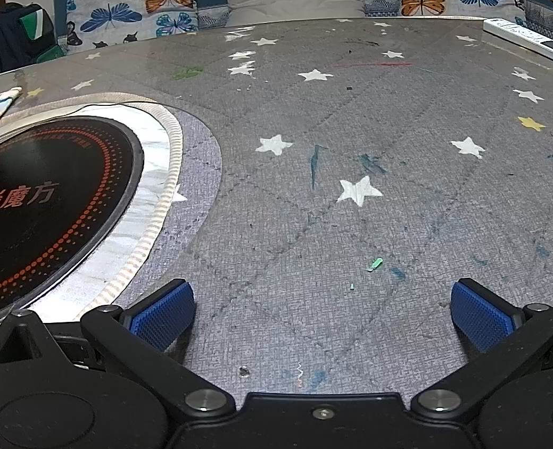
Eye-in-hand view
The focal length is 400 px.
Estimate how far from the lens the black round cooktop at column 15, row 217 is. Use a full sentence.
Relative to the camera, the black round cooktop at column 15, row 217 sits at a depth of 22.0 centimeters.

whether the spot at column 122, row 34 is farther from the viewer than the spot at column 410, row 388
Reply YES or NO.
YES.

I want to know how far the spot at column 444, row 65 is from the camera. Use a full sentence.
The spot at column 444, row 65 has a depth from the camera of 33.8 centimeters.

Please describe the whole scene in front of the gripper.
A table is covered with a grey cloth that has a star pattern and some coloured marks and crumbs on it. On the left is a round black panel with orange dots and lettering, set inside a pale ring. A white power strip sits at the far right, and fabric with butterfly patterns is visible behind the table.

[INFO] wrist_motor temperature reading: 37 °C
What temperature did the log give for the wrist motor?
The log gave a wrist motor temperature of 37 °C.

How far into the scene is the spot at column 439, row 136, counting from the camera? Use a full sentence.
The distance between the lens and the spot at column 439, row 136 is 23.9 centimeters.

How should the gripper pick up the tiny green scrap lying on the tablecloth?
Pinch it gently, close to the cloth.

